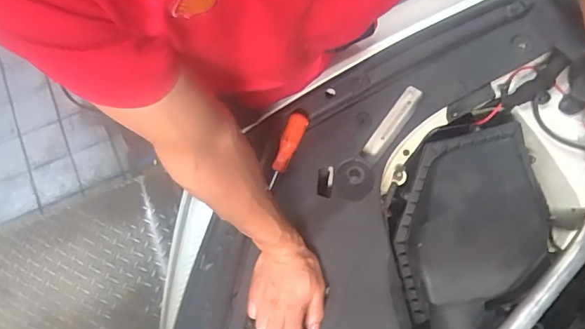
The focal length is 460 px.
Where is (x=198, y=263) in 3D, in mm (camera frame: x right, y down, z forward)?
(-147, 155, 724)

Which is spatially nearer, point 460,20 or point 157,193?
point 460,20

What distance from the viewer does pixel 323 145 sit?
736mm

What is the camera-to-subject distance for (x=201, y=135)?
0.439m

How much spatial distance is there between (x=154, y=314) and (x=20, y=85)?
1.061 meters

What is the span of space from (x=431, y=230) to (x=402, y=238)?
7.7 cm

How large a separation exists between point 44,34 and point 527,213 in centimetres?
62.7

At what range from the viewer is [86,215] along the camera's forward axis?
1500 millimetres

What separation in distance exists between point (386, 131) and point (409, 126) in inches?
1.70

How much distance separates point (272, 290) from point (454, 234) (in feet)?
0.880

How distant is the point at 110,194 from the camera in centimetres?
151.0

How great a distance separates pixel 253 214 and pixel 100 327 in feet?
3.492

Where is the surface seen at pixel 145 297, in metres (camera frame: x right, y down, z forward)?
(-0.441, 0.398, 1.393)

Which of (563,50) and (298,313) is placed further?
(563,50)

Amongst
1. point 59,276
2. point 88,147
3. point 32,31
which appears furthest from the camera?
point 88,147

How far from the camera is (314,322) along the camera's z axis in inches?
26.16

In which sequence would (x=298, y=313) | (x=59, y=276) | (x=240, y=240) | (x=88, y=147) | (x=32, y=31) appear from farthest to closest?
(x=88, y=147) > (x=59, y=276) > (x=240, y=240) > (x=298, y=313) > (x=32, y=31)

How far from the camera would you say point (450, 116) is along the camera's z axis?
75.2cm

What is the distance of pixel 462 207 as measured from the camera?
0.666 meters

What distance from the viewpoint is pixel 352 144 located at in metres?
0.735

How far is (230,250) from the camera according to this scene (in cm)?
71.9

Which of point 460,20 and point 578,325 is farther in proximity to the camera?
point 460,20

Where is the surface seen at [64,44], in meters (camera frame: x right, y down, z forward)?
(-0.140, -0.074, 0.279)
